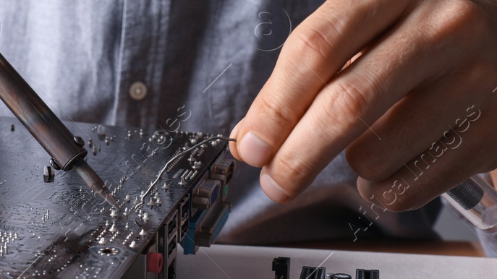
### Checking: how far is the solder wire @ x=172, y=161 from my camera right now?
approximately 580 mm

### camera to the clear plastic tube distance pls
approximately 587 mm

